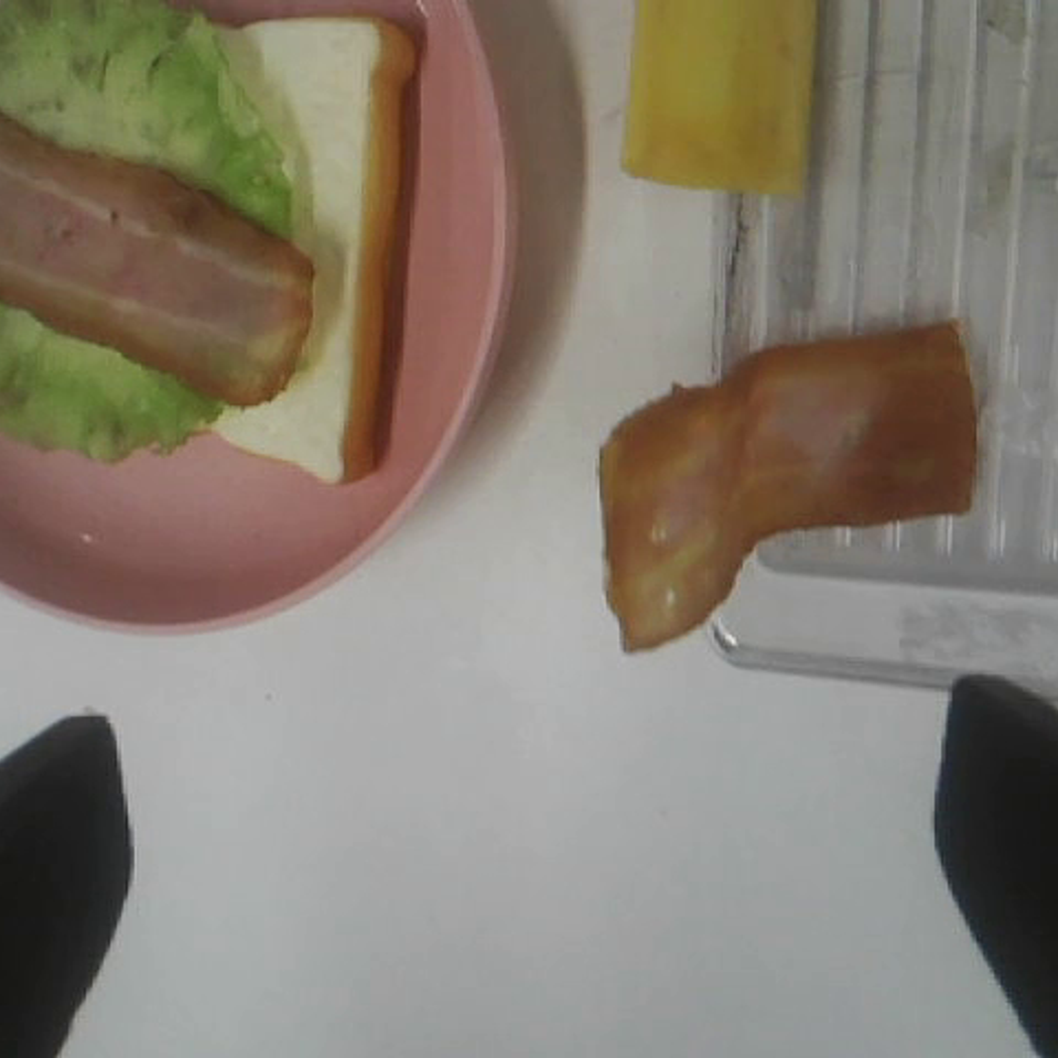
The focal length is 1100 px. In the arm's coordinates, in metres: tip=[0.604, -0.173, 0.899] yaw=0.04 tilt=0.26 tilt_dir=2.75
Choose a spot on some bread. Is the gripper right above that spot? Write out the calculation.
Bread: pixel (327, 78)
Where the gripper would land: (605, 561)
Offset right in the image ≈ -0.078 m
Offset up in the image ≈ 0.087 m
Image right, in the arm's axes = (cos(yaw), sin(yaw)) = (cos(0.04), sin(0.04)) = (0.999, 0.040)
Image up, in the arm's axes = (-sin(yaw), cos(yaw)) = (-0.040, 0.999)
Move = offset right × image right + offset up × image up = -0.078 × (0.999, 0.040) + 0.087 × (-0.040, 0.999) = (-0.081, 0.084) m
New position = tip + move = (0.604, -0.173) + (-0.081, 0.084) = (0.523, -0.089) m
Length of the move = √((-0.081)² + 0.084²) = 0.117 m
Lined up (within 0.02 m)? 0.117 ≥ 0.02, so no
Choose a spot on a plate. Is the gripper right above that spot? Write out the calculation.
Plate: pixel (206, 534)
Where the gripper would land: (605, 561)
Offset right in the image ≈ -0.118 m
Offset up in the image ≈ -0.028 m (measured in the arm's xy plane; from this camera angle, the point appears above the landing spot)
Image right, in the arm's axes = (cos(yaw), sin(yaw)) = (cos(0.04), sin(0.04)) = (0.999, 0.040)
Image up, in the arm's axes = (-sin(yaw), cos(yaw)) = (-0.040, 0.999)
Move = offset right × image right + offset up × image up = -0.118 × (0.999, 0.040) + (-0.028) × (-0.040, 0.999) = (-0.117, -0.033) m
New position = tip + move = (0.604, -0.173) + (-0.117, -0.033) = (0.487, -0.206) m
Length of the move = √((-0.117)² + (-0.033)²) = 0.122 m
Lined up (within 0.02 m)? 0.122 ≥ 0.02, so no
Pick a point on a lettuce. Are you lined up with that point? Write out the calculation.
Lettuce: pixel (122, 78)
Where the gripper would land: (605, 561)
Offset right in the image ≈ -0.129 m
Offset up in the image ≈ 0.087 m
Image right, in the arm's axes = (cos(yaw), sin(yaw)) = (cos(0.04), sin(0.04)) = (0.999, 0.040)
Image up, in the arm's axes = (-sin(yaw), cos(yaw)) = (-0.040, 0.999)
Move = offset right × image right + offset up × image up = -0.129 × (0.999, 0.040) + 0.087 × (-0.040, 0.999) = (-0.132, 0.082) m
New position = tip + move = (0.604, -0.173) + (-0.132, 0.082) = (0.472, -0.091) m
Length of the move = √((-0.132)² + 0.082²) = 0.155 m
Lined up (within 0.02 m)? 0.155 ≥ 0.02, so no
